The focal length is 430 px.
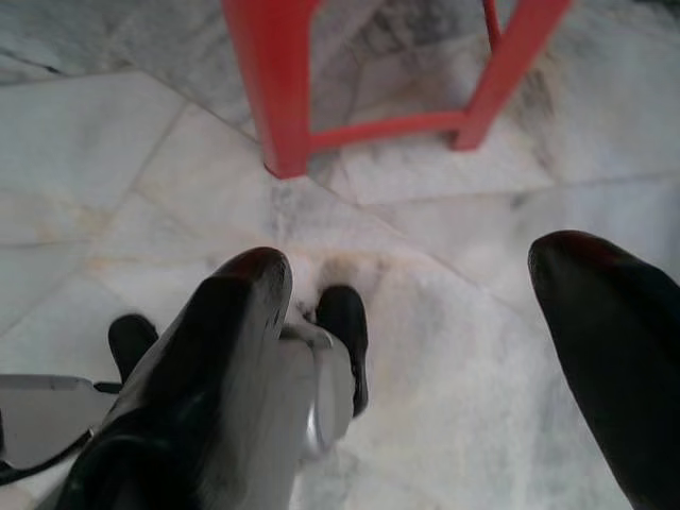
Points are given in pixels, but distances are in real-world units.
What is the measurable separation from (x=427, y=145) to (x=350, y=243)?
19.1 centimetres

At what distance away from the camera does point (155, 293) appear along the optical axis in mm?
652

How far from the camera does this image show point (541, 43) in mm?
383

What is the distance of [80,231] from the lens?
0.656 m

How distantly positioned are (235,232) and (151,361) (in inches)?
23.98

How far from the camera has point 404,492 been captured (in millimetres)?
640

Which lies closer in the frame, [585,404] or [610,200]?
[585,404]

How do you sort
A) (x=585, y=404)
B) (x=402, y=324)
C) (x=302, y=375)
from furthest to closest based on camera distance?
(x=402, y=324), (x=302, y=375), (x=585, y=404)

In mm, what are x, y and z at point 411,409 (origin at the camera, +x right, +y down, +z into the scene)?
(106, 237, 644)

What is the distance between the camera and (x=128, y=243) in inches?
25.75

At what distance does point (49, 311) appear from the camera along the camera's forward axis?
65.3 centimetres

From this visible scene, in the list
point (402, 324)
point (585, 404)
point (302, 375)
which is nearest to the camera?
point (585, 404)

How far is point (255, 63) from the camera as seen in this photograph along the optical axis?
34.6 centimetres

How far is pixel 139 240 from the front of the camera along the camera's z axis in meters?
0.654

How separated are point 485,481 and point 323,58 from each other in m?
0.684

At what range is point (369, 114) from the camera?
0.659 meters

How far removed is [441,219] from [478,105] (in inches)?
7.65

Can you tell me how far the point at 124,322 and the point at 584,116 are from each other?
76.8 cm

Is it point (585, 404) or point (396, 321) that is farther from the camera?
point (396, 321)

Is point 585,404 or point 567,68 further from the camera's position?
point 567,68

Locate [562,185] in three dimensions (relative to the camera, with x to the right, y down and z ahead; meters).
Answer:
(0.341, -0.101, 0.661)

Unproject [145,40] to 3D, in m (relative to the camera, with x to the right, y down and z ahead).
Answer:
(-0.303, -0.324, 0.662)

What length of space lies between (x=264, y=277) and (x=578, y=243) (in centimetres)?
6.3
